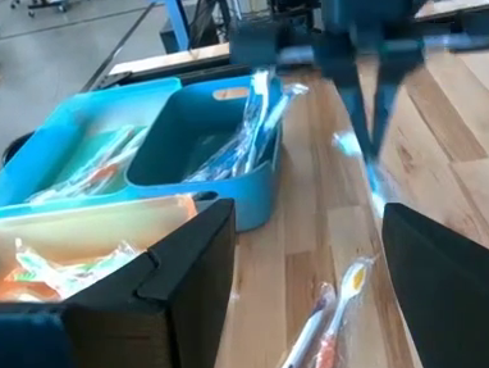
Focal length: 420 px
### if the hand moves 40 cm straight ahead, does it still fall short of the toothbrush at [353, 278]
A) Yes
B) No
B

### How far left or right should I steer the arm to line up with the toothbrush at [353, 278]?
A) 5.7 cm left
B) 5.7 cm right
B

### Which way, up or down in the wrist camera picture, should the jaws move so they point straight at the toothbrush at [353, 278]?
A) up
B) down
B

